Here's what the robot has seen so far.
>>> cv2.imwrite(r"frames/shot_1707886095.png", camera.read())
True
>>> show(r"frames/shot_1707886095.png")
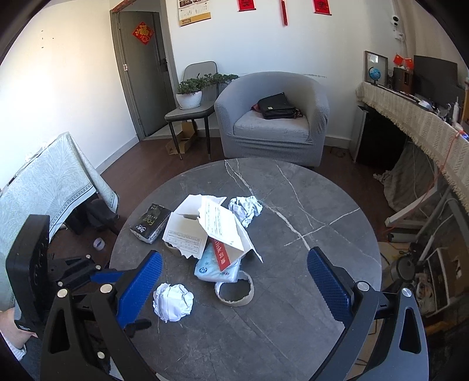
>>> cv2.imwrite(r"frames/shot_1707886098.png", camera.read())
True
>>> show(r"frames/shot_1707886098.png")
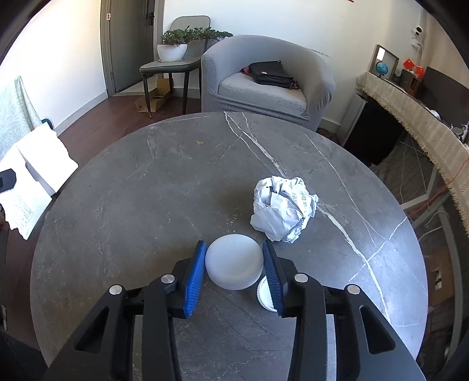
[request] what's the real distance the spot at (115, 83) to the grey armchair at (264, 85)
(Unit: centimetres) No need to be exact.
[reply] The distance of the spot at (115, 83) from the grey armchair at (264, 85) is about 192 centimeters.
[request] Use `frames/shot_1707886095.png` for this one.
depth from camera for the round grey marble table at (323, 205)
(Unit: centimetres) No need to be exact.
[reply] The z-distance from the camera to the round grey marble table at (323, 205) is 31 centimeters.
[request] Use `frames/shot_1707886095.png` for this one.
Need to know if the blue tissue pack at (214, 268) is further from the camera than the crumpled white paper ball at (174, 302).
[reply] yes
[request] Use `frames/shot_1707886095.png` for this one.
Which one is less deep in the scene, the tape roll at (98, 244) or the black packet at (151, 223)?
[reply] Between the tape roll at (98, 244) and the black packet at (151, 223), the one that comes first in depth is the black packet.
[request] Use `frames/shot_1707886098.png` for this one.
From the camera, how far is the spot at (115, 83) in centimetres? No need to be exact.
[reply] The range from the camera to the spot at (115, 83) is 151 centimeters.
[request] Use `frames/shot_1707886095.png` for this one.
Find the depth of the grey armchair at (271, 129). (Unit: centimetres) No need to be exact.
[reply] The camera is separated from the grey armchair at (271, 129) by 101 centimeters.
